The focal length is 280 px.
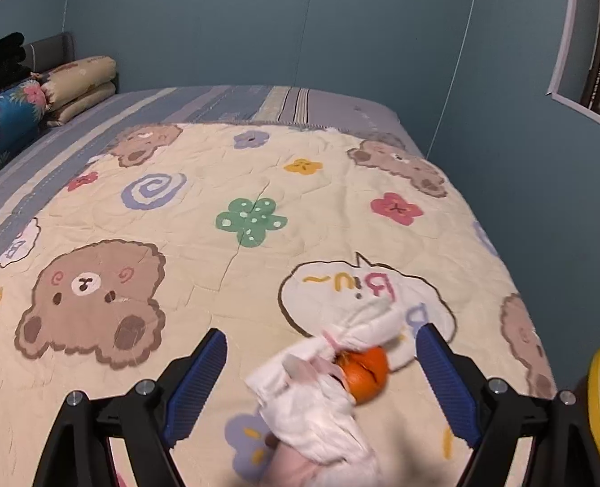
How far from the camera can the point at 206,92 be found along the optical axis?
47.54 inches

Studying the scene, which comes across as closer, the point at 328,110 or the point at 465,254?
the point at 465,254

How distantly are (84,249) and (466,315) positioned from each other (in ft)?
1.676

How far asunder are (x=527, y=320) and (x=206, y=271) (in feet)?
1.416

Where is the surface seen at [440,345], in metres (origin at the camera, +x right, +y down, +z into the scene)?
(0.052, 0.038, 0.089)

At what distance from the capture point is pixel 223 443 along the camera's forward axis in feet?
0.564

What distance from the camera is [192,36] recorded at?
1176 mm

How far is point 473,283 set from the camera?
12.34 inches

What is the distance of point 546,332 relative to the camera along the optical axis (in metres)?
0.511

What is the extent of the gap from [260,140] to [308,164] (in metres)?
0.142

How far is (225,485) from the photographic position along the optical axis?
0.143 meters

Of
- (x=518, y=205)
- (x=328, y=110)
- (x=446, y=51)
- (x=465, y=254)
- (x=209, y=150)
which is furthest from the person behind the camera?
(x=446, y=51)

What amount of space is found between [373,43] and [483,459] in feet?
5.326

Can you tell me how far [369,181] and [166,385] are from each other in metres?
0.453

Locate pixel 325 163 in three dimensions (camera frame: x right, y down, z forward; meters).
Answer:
(0.046, -0.150, 0.499)

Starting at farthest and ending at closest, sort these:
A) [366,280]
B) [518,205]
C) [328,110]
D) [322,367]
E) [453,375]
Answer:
[328,110] > [518,205] > [366,280] > [322,367] > [453,375]

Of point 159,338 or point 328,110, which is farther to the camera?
point 328,110

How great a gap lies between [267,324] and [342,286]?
94mm

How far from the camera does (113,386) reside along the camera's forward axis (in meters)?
0.188

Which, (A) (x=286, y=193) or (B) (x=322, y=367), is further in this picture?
(A) (x=286, y=193)

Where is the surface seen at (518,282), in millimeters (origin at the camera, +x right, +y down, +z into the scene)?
(703, 119, 680)

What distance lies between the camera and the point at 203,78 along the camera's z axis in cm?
135.7

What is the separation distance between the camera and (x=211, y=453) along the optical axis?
163 millimetres
